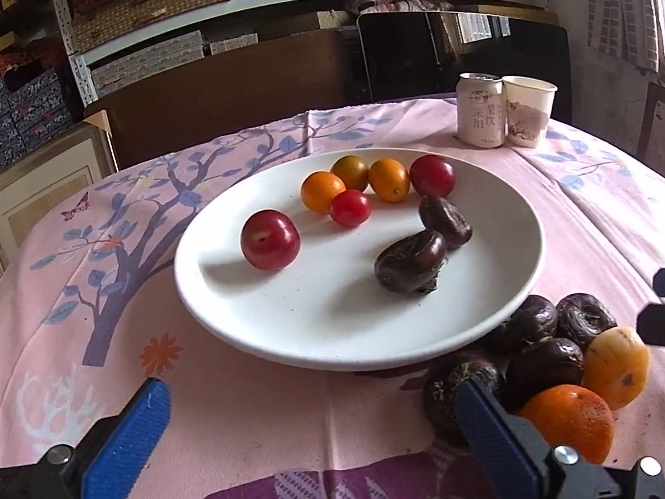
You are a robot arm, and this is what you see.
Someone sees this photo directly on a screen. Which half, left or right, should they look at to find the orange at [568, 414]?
Right

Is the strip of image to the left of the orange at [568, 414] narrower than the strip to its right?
No

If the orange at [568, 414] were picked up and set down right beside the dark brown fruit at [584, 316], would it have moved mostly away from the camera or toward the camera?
Away from the camera

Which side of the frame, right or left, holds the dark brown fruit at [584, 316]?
Right

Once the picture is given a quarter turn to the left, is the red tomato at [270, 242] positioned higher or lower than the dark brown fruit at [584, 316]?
Lower

